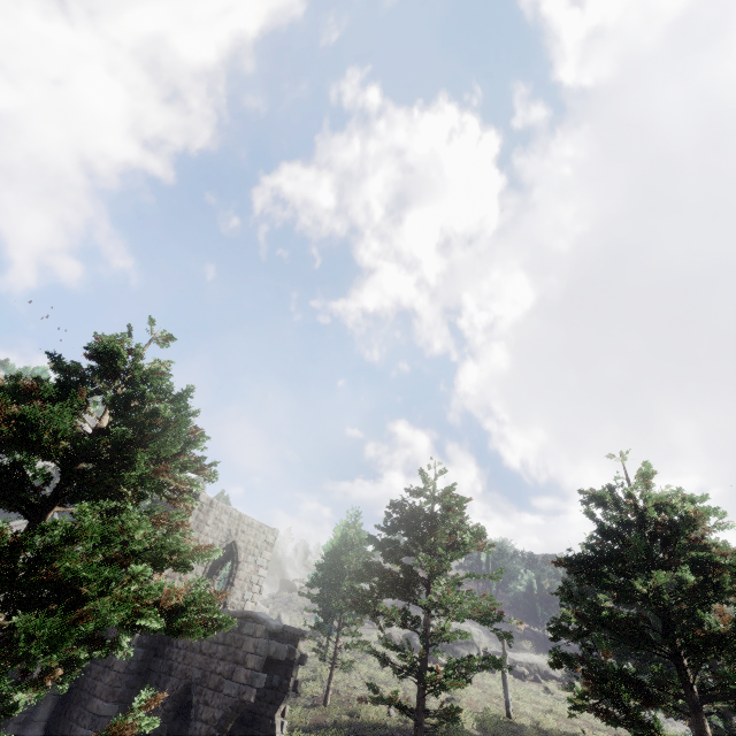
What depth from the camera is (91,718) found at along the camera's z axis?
13453 millimetres

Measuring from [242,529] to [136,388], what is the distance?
53.6 ft

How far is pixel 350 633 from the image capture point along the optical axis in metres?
21.3

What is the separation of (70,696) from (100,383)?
53.4 ft

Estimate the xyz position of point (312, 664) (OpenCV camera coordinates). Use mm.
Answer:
(-4476, 23763, 29531)

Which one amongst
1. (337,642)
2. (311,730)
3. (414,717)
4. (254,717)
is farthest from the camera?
(337,642)

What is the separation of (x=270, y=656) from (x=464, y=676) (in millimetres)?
7630

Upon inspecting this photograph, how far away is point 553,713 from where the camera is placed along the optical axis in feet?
89.2

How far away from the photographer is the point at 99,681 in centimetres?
1432

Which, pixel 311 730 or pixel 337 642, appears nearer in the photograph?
pixel 311 730

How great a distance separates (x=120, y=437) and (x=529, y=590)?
2851 inches

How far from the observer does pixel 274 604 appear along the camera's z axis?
6962 cm

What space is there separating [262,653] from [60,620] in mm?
11673

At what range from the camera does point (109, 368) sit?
21.4ft

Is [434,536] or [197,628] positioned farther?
[434,536]

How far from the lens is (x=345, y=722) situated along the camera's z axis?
18000 mm

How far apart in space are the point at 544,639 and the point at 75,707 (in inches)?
2582

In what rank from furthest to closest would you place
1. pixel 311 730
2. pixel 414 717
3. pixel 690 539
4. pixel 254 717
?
1. pixel 311 730
2. pixel 254 717
3. pixel 414 717
4. pixel 690 539

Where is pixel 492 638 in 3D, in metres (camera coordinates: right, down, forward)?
(18.19, 39.49, 53.66)

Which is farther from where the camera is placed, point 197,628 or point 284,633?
point 284,633

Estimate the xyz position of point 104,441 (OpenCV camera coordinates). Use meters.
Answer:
(-4.46, 1.23, 6.21)

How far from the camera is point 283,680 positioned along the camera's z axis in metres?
15.1

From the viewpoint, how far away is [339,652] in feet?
106
